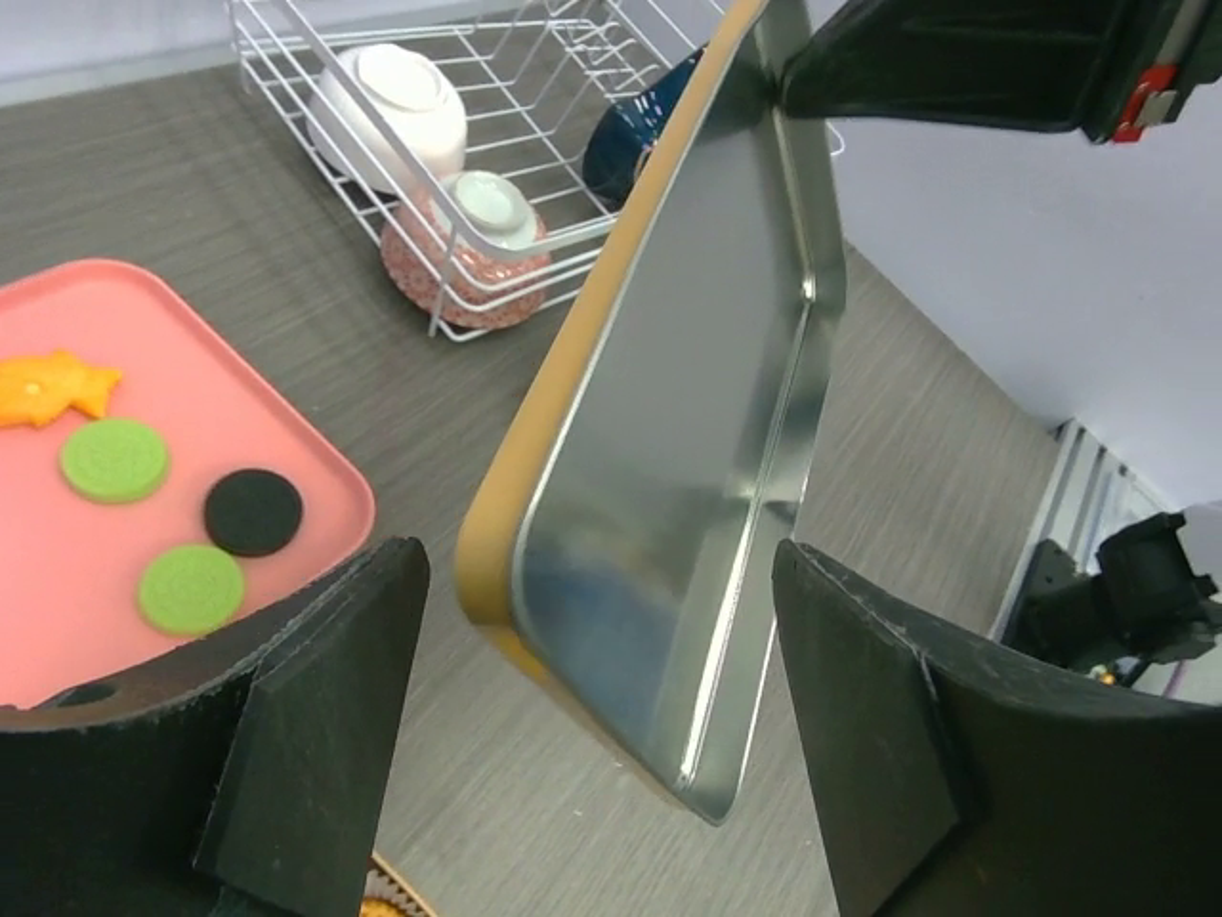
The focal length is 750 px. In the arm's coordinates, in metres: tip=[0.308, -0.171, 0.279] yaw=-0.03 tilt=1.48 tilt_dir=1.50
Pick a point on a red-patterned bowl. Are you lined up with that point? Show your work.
Red-patterned bowl: at (482, 277)
Spot straight below the gripper: (595, 554)
Error right in the picture ≈ 0.005 m, after correcting for the viewing angle (in raw pixels, the point is left of the landing spot)
Error up in the picture ≈ 0.288 m
Picture right, in the arm's axes = (cos(yaw), sin(yaw)) = (cos(-0.03), sin(-0.03)) = (1.000, -0.030)
Picture up, in the arm's axes = (-sin(yaw), cos(yaw)) = (0.030, 1.000)
Move = error right × picture right + error up × picture up = 0.005 × (1.000, -0.030) + 0.288 × (0.030, 1.000) = (0.014, 0.288) m
New position = tip + move = (0.308, -0.171) + (0.014, 0.288) = (0.322, 0.117) m
Distance to move = √(0.014² + 0.288²) = 0.288 m
Lined up (within 0.02 m)? 0.288 ≥ 0.02, so no
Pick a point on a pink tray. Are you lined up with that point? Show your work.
Pink tray: at (73, 554)
Spot straight below the gripper: (595, 554)
Error right in the picture ≈ -0.155 m
Error up in the picture ≈ 0.089 m
Picture right, in the arm's axes = (cos(yaw), sin(yaw)) = (cos(-0.03), sin(-0.03)) = (1.000, -0.030)
Picture up, in the arm's axes = (-sin(yaw), cos(yaw)) = (0.030, 1.000)
Move = error right × picture right + error up × picture up = -0.155 × (1.000, -0.030) + 0.089 × (0.030, 1.000) = (-0.152, 0.094) m
New position = tip + move = (0.308, -0.171) + (-0.152, 0.094) = (0.156, -0.077) m
Distance to move = √((-0.152)² + 0.094²) = 0.179 m
Lined up (within 0.02 m)? 0.179 ≥ 0.02, so no
